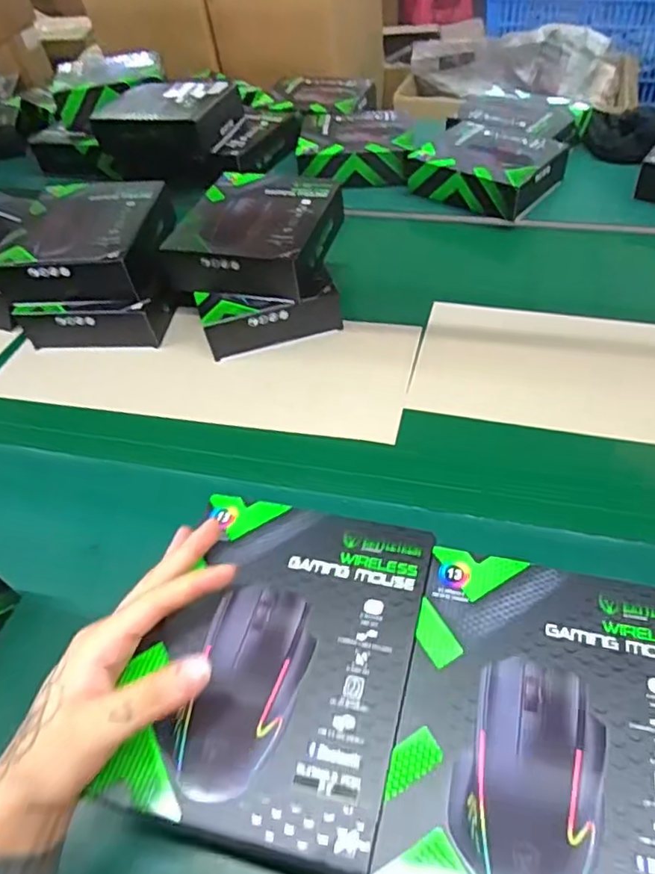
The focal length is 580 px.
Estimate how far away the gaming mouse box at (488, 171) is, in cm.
85.6
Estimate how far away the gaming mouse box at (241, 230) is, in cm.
68.8
